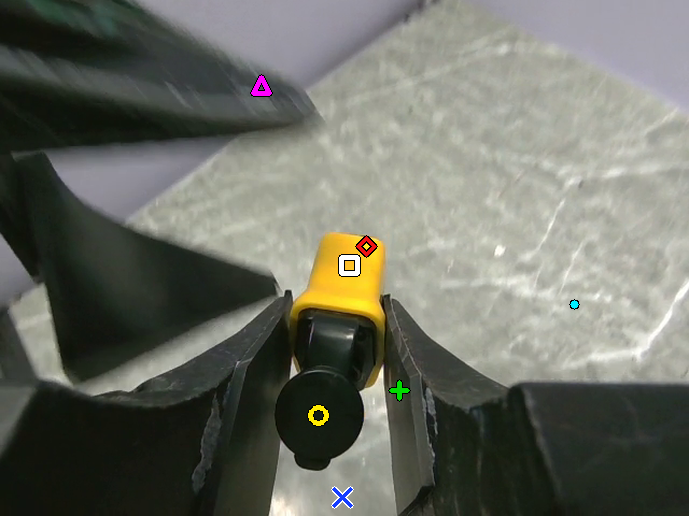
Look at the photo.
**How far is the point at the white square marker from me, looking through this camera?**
131 mm

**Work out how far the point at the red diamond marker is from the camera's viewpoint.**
138 mm

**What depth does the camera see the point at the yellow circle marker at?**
101 mm

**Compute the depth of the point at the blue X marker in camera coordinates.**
342 mm

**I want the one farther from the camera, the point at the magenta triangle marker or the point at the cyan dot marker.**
the point at the cyan dot marker

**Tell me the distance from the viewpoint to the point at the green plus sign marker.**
89 mm

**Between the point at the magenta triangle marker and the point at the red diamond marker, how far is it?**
59 mm

